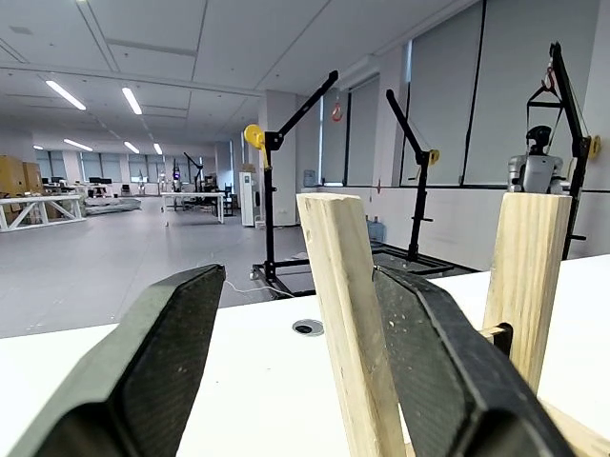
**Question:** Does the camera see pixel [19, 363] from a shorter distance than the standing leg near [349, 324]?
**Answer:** No

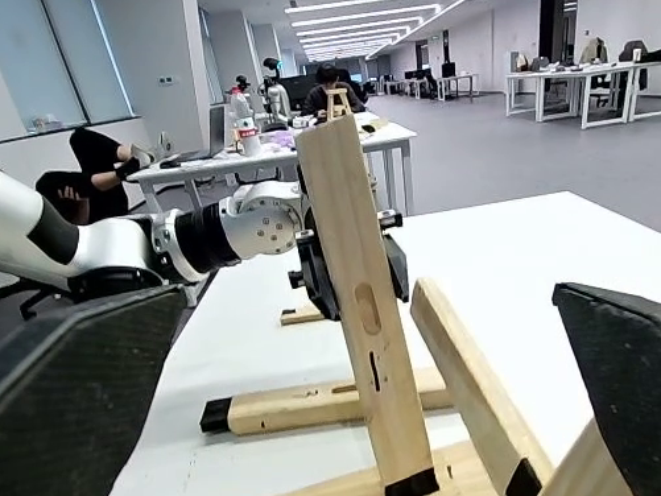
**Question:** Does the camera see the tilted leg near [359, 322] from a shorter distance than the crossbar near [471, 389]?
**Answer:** No

